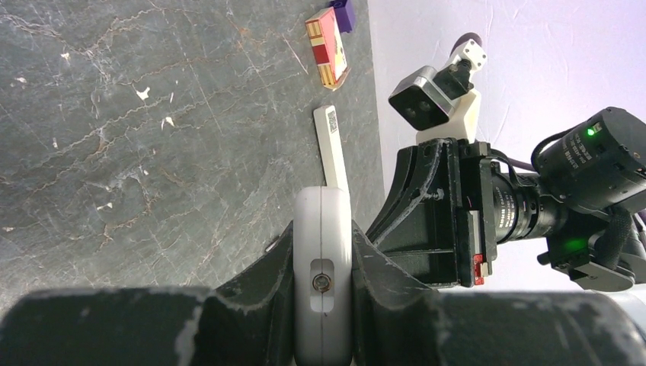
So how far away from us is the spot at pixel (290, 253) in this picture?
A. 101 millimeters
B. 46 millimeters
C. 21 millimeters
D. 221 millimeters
A.
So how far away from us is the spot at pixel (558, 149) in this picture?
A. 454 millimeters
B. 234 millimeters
B.
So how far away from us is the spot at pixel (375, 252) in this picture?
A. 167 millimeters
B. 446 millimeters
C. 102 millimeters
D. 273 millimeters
C.
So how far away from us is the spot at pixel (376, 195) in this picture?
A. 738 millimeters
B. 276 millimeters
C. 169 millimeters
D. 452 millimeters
A.
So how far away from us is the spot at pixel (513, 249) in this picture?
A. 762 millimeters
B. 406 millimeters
A.
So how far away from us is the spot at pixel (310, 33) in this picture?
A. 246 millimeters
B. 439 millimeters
B.
